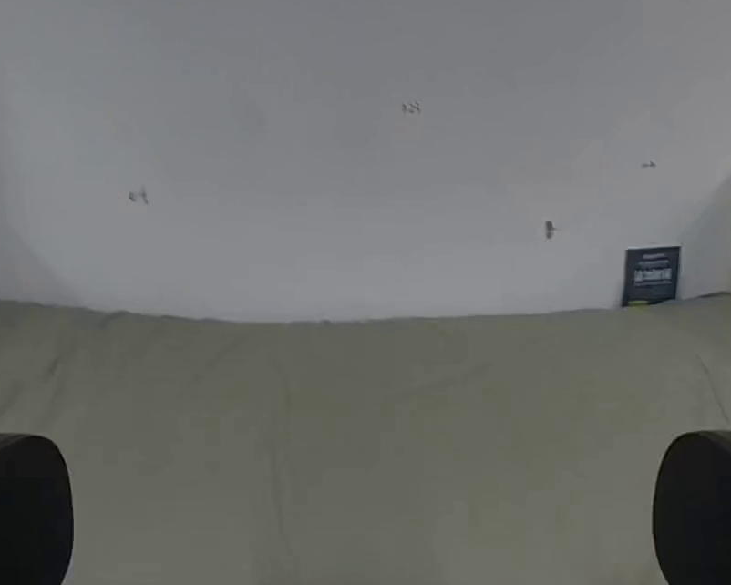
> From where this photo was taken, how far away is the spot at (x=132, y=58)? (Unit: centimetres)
About 104.1cm.
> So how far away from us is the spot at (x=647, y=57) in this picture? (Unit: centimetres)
About 105.7cm.
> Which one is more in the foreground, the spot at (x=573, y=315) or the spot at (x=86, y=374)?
The spot at (x=86, y=374).
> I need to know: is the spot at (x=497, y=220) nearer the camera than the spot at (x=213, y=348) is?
No.
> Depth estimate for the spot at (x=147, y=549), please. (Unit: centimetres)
About 49.7cm.
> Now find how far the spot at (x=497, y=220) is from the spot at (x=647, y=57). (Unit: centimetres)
About 56.3cm.
